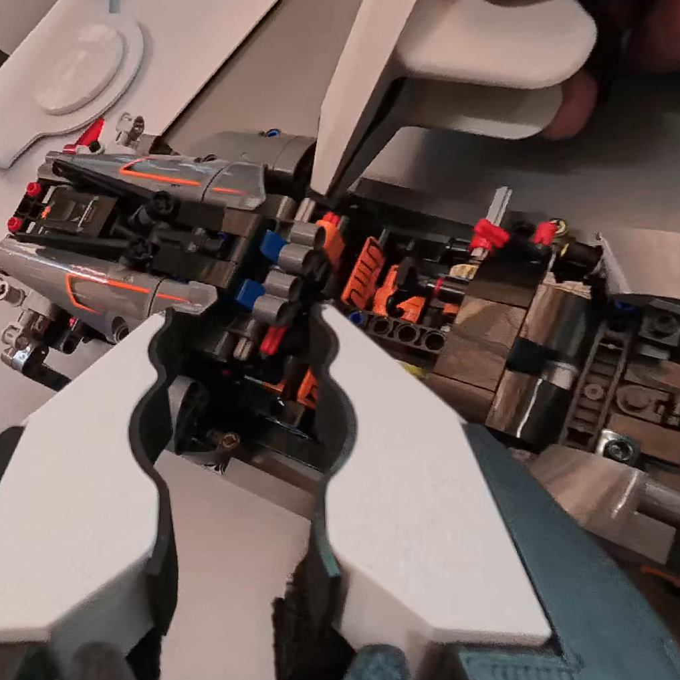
Operator: Is the grey table seen at [644, 158] nearer to the camera than pixel [200, 600], or the other way round?
[1] pixel [200, 600] [2] the grey table seen at [644, 158]
Robot: 1
Operator: depth of pixel [492, 378]
[1] 2.7 inches [2] 5.6 inches
Robot: 2
Operator: Tell me the distance from the camera to pixel [572, 435].
[1] 3.3 inches [2] 1.9 inches [3] 9.8 inches [4] 5.7 inches
Robot: 4
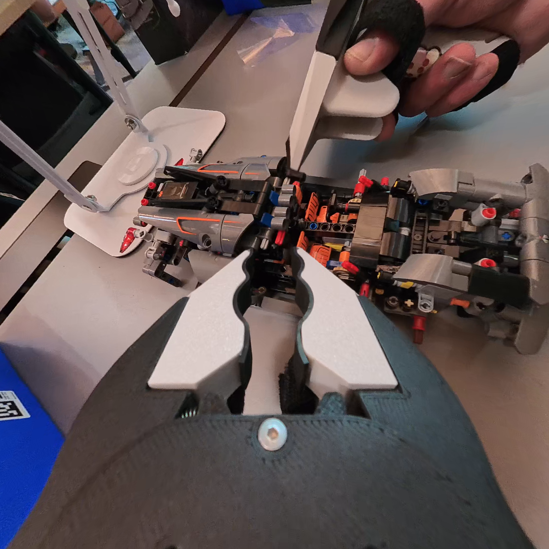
Operator: Is the desk seen at [89, 303] nearer to the camera than the small black pin seen at [295, 173], or the other way round?
[1] the desk [2] the small black pin
Robot: 2
Operator: depth of the Lego car model seen at [326, 220]
[1] 10.4 inches [2] 6.5 inches
Robot: 2
Operator: Tell me the distance from the camera to pixel [120, 94].
[1] 17.2 inches [2] 11.2 inches
Robot: 2
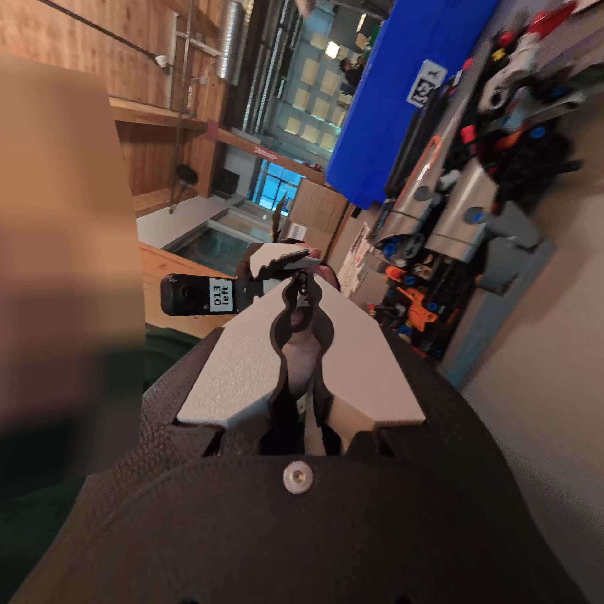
Operator: Is the model seen at [457, 202] nearer to the camera than the blue bin seen at [408, 97], or the other way round?
[1] the blue bin [2] the model
Robot: 2
Operator: depth of pixel [361, 322]
[1] 8.0 inches [2] 3.8 inches
Robot: 2
Operator: Tell me the distance from the camera to pixel [429, 556].
[1] 1.1 inches [2] 0.8 inches [3] 2.3 inches [4] 1.6 inches
Robot: 4
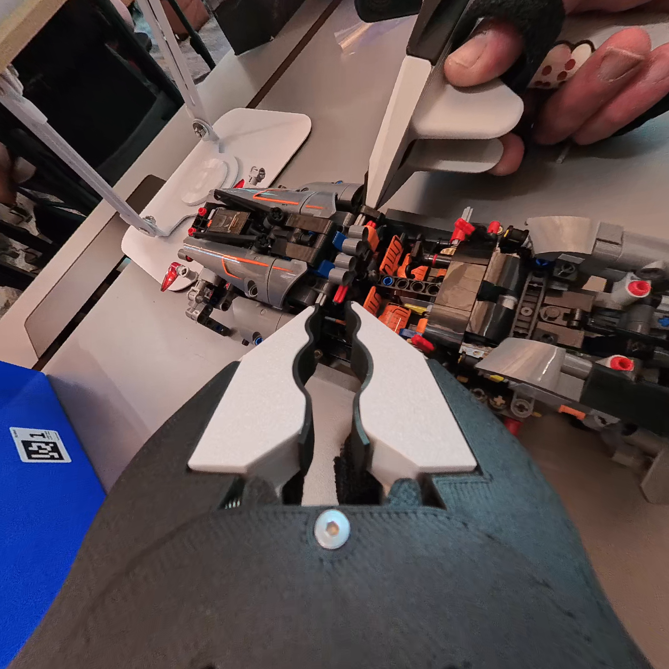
Operator: Is the grey table seen at [145, 362] nearer to the camera than the blue box seen at [36, 507], or the other way round?
[1] the blue box [2] the grey table
Robot: 1
Operator: depth of the lego car model seen at [470, 282]
[1] 5.0 inches [2] 9.3 inches
Robot: 1
Operator: Tell me the distance from the camera to pixel [233, 0].
[1] 3.4 inches [2] 8.8 inches [3] 5.5 inches [4] 14.2 inches
Robot: 4
